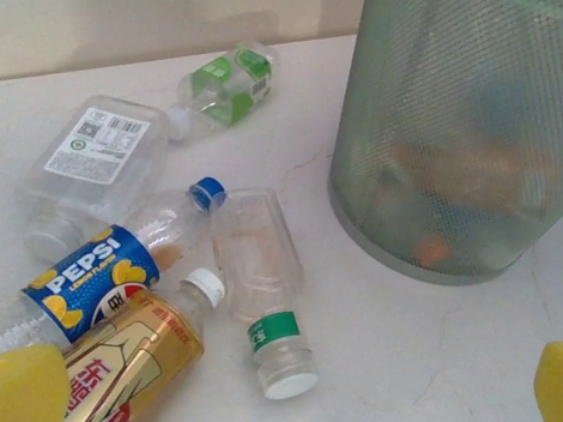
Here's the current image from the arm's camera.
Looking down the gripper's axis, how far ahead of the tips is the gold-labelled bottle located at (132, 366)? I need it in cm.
13.6
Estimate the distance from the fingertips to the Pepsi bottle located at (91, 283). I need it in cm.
26.3
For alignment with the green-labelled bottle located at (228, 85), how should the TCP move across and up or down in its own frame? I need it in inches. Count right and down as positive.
[-2.9, +1.7]
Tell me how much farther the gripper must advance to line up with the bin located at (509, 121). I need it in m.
0.210
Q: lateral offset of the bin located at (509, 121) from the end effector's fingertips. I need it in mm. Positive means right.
+129
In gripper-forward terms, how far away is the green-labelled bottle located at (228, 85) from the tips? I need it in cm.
42.9
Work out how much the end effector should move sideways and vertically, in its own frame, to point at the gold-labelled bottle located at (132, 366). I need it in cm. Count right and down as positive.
[-9.8, +14.1]
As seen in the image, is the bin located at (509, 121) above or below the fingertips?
above
